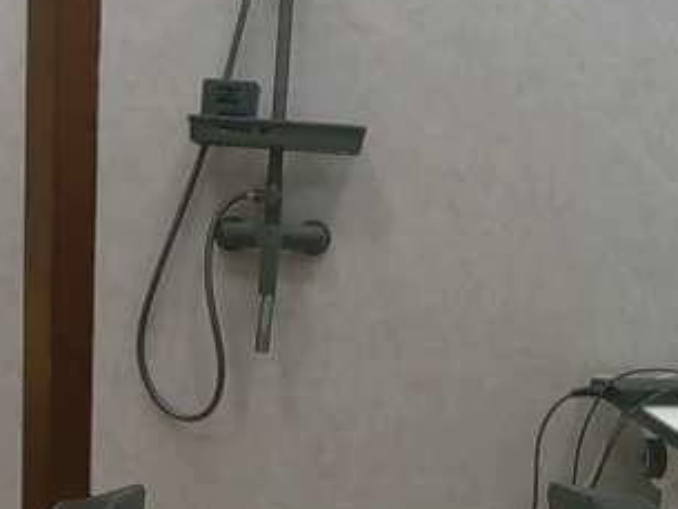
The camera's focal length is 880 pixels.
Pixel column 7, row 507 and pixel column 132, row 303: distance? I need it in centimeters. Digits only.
43.5
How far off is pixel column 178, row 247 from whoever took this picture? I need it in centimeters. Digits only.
149.5
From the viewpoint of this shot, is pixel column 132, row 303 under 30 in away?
no
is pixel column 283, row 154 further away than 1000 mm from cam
yes
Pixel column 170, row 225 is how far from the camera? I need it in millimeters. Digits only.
1491
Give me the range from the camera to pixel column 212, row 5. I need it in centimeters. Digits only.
147.7
